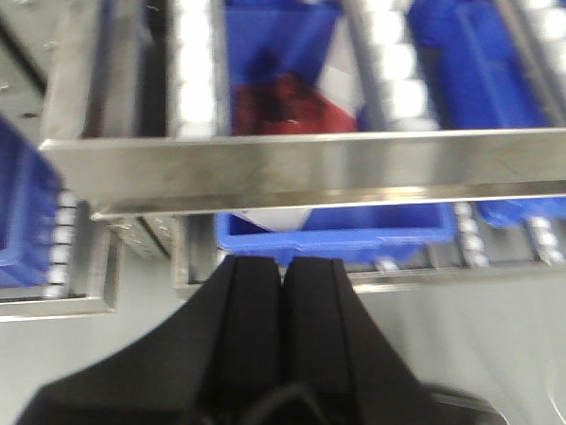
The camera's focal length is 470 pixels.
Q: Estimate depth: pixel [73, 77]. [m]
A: 0.295 m
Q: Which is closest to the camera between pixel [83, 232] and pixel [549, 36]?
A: pixel [549, 36]
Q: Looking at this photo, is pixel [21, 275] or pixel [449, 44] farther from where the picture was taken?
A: pixel [449, 44]
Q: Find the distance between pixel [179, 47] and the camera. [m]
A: 0.338 m
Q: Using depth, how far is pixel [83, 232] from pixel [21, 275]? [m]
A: 0.141 m
